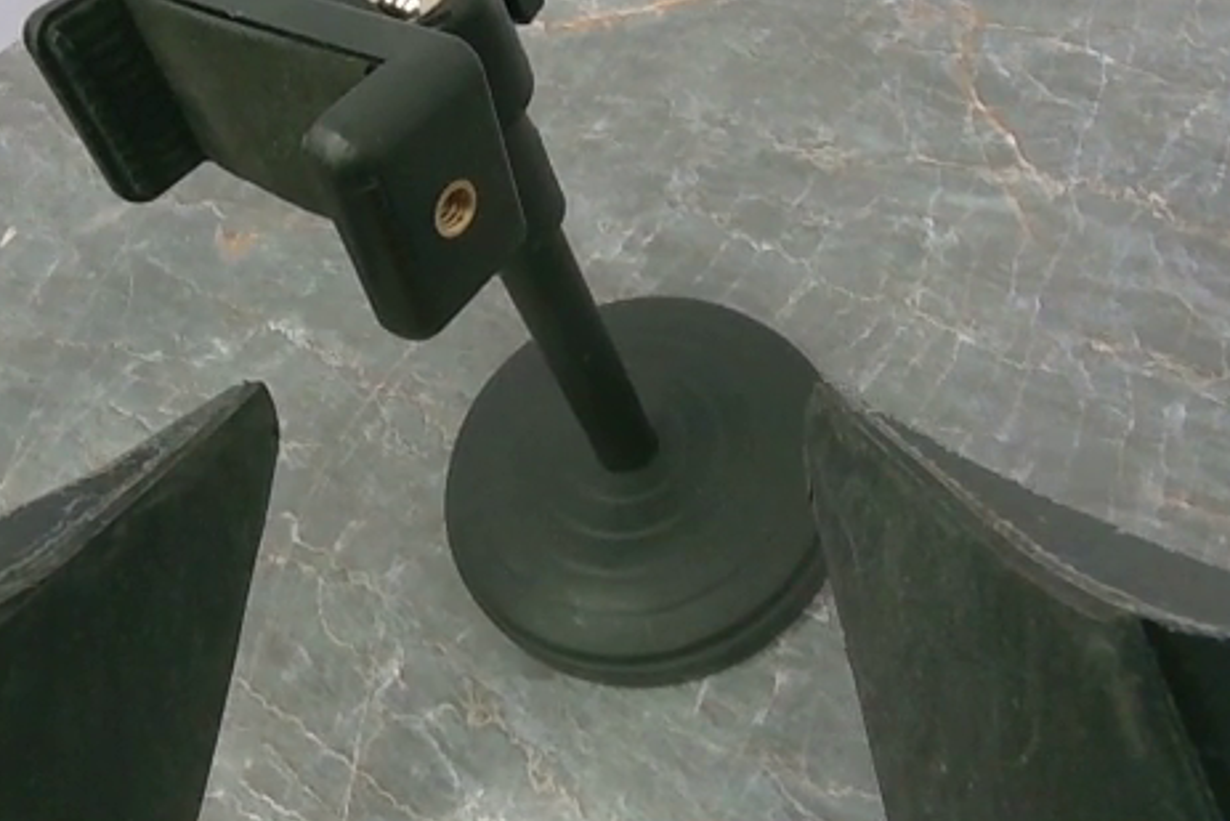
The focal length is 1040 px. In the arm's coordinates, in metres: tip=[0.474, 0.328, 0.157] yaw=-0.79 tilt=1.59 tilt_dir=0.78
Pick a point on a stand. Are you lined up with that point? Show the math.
Stand: pixel (630, 530)
Where the gripper would land if it went straight down: (693, 721)
Gap right in the image ~ -0.009 m
Gap up in the image ~ 0.042 m
Image right, in the arm's axes = (cos(yaw), sin(yaw)) = (cos(-0.79), sin(-0.79)) = (0.704, -0.710)
Image up, in the arm's axes = (-sin(yaw), cos(yaw)) = (0.710, 0.704)
Move = gap right * image right + gap up * image up = -0.009 * (0.704, -0.710) + 0.042 * (0.710, 0.704) = (0.023, 0.036) m
Goal = tip + move = (0.474, 0.328) + (0.023, 0.036) = (0.497, 0.364) m
Length of the move = sqrt(0.023**2 + 0.036**2) = 0.043 m
Lined up (within 0.02 m)? 0.043 >= 0.02, so no
